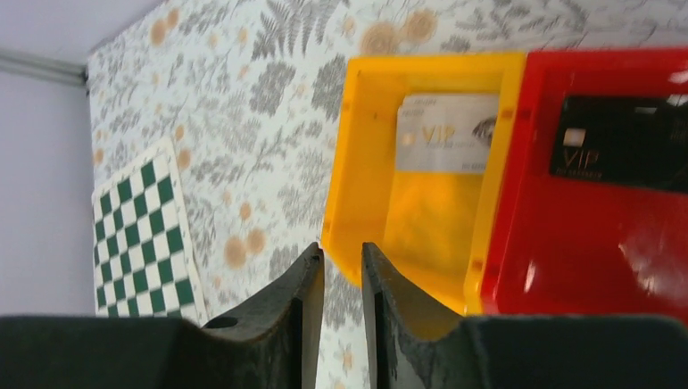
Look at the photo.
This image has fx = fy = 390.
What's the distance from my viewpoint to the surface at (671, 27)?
23.6 cm
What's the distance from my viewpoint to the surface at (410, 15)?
33.7 cm
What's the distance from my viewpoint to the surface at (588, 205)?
25.4 cm
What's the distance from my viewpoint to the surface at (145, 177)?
58.6 cm
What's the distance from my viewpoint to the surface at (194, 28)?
51.8 cm
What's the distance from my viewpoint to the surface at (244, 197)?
45.7 cm
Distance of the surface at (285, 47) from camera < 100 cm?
yes
